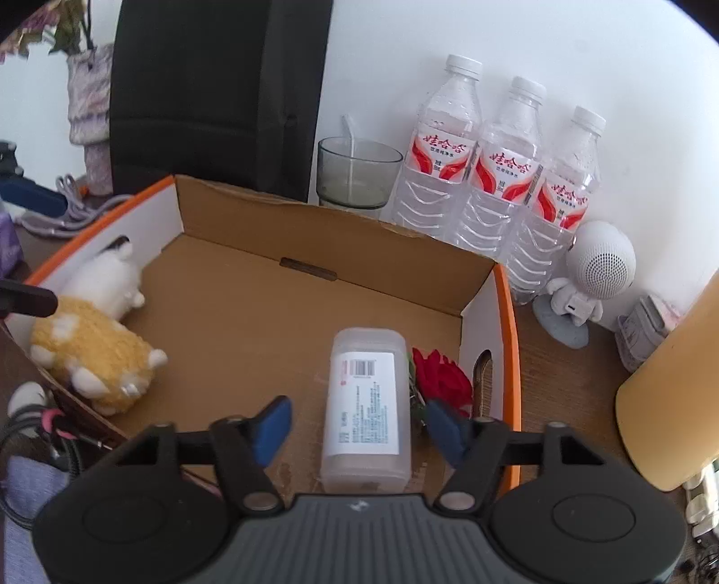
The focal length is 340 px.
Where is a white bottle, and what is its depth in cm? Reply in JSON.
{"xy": [365, 447], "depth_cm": 13.9}
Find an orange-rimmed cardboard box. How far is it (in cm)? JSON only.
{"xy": [250, 286], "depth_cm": 28.6}
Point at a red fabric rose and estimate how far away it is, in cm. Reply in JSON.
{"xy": [440, 380], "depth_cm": 19.8}
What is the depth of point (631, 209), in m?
0.266
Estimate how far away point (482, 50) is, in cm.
22.6
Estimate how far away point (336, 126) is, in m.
0.328
